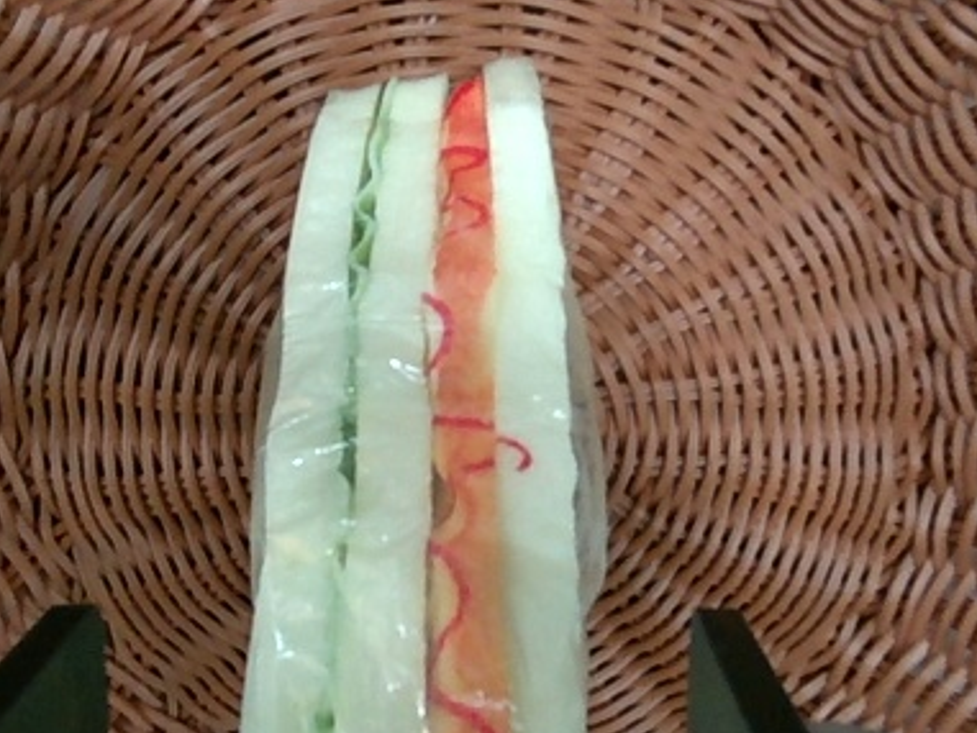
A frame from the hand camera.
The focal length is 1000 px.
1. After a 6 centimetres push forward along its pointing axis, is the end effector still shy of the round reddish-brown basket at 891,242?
yes
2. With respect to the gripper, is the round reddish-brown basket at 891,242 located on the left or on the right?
I'd say right.
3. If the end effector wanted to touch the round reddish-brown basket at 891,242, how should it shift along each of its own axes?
Move the gripper 10.9 centimetres right, 5.5 centimetres up and 7.8 centimetres forward.
